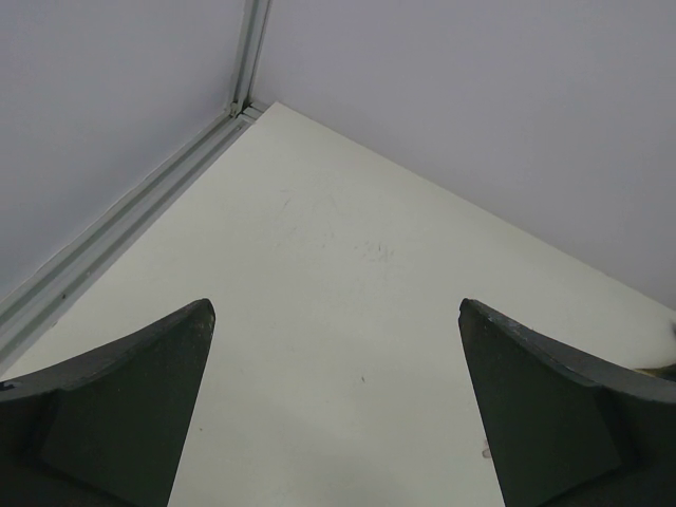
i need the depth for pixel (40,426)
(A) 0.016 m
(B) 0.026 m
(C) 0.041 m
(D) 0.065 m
D
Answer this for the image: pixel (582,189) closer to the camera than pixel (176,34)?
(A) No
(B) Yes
A
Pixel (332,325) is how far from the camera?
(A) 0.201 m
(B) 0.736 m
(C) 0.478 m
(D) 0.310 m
C
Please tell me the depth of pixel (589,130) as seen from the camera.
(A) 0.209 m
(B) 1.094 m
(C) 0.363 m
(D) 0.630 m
D
